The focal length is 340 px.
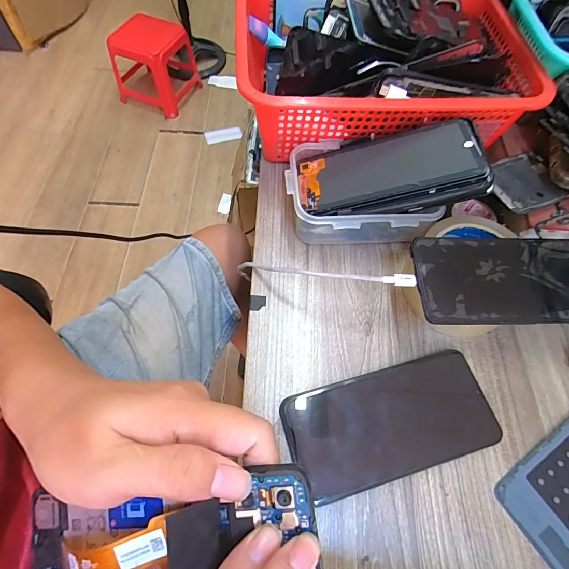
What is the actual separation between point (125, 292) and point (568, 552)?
539mm

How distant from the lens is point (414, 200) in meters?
0.287

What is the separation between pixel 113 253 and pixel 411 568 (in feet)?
3.804

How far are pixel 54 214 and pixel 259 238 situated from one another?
3.946 feet

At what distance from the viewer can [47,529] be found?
192mm

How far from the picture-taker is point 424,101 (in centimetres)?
29.6

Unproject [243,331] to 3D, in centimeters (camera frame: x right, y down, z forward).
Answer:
(-7.1, 8.2, 59.1)

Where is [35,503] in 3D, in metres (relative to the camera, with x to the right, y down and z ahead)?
(-0.143, 0.126, 0.195)

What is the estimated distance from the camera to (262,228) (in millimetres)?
347

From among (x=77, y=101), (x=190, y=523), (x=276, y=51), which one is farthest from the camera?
(x=77, y=101)

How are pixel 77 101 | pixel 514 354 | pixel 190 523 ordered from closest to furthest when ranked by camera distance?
pixel 190 523 → pixel 514 354 → pixel 77 101

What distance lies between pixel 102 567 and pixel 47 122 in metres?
1.756

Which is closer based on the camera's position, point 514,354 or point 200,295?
point 514,354

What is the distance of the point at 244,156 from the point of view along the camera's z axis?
974mm

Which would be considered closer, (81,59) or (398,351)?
(398,351)

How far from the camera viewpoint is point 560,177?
322 millimetres

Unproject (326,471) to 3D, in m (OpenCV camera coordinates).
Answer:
(0.031, 0.135, 0.246)

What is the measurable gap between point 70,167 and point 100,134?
0.267 meters

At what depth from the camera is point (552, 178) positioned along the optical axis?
1.075 ft

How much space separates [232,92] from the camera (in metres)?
1.523

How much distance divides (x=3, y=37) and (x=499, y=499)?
7.706 feet

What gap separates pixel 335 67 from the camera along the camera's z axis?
13.45 inches

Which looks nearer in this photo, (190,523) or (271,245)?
(190,523)
